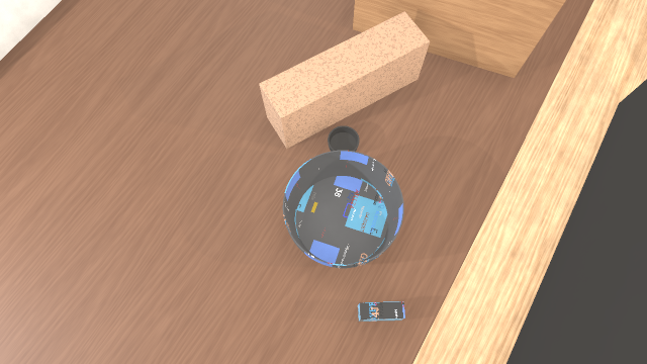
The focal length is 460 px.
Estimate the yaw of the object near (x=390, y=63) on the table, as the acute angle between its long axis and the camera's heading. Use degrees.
Roughly 60°

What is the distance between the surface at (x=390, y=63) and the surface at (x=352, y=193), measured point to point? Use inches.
Roughly 7.1 inches

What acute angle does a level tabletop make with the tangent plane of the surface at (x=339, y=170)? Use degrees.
Roughly 71°

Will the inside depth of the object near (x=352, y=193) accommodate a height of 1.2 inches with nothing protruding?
Yep

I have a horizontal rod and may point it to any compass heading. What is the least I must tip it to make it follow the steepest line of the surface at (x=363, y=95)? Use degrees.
Roughly 90°

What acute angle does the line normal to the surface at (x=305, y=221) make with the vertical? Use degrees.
Roughly 0°

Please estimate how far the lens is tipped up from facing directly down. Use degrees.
Roughly 21°

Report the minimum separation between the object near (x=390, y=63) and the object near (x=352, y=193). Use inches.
Roughly 2.2 inches

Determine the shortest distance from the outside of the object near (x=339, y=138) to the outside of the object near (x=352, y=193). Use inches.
Roughly 0.8 inches

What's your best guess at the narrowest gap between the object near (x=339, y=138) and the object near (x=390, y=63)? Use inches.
Roughly 0.6 inches

